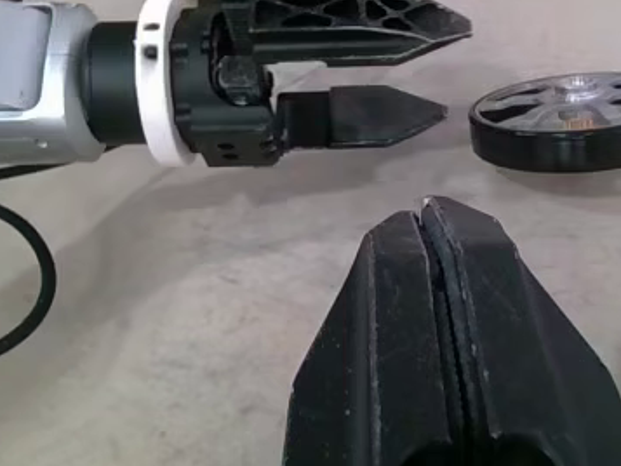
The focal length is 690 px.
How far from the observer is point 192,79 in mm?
243

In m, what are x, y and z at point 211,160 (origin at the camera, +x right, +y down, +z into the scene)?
(-0.038, -0.028, 0.267)

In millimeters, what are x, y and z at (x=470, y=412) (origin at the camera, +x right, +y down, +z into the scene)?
(14, 16, 61)

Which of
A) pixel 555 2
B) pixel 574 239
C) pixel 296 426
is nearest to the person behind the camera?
pixel 296 426

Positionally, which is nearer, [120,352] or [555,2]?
[120,352]

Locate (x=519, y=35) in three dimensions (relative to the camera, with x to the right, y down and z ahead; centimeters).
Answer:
(11.2, -10.6, 35.3)

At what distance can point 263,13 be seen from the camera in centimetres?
23.7

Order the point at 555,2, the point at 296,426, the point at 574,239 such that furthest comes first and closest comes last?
the point at 555,2 > the point at 574,239 > the point at 296,426

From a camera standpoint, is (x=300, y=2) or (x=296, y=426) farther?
(x=300, y=2)

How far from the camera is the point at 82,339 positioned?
0.29 meters

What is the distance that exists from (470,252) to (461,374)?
0.02m

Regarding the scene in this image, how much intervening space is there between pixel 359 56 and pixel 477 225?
0.16 meters

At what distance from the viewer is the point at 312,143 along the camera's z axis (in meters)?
0.29

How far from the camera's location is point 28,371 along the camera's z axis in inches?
11.32

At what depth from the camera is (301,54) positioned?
235 millimetres

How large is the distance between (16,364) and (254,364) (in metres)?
0.11

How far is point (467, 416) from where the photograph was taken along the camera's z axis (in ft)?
0.20

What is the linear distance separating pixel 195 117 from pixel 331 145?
64 millimetres

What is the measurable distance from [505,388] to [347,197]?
24.1 centimetres

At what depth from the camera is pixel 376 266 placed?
0.07 meters

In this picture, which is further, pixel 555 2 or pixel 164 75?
pixel 555 2

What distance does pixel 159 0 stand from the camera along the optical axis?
0.812ft
